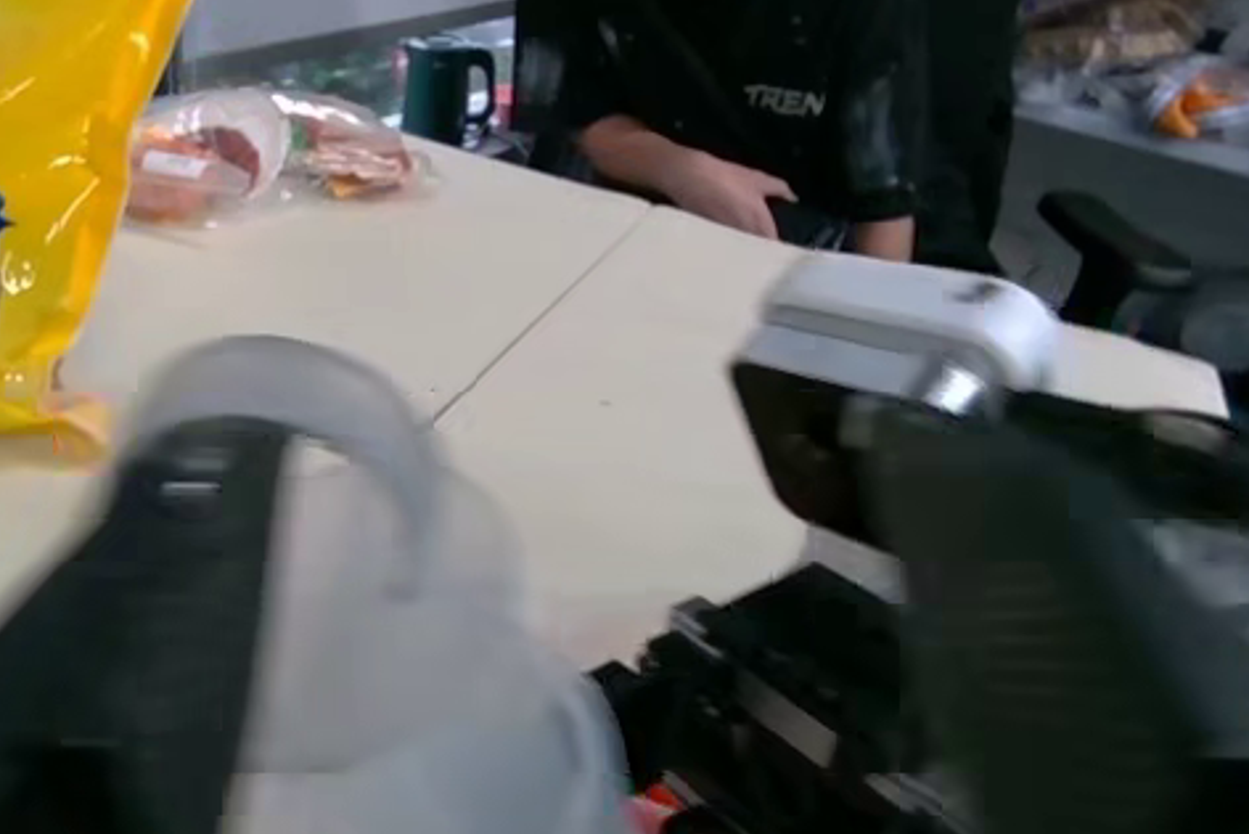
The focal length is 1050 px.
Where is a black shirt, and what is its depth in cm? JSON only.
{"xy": [789, 72], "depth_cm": 99.1}
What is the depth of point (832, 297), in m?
0.168
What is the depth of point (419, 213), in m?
0.703
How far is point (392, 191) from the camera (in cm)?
71.8
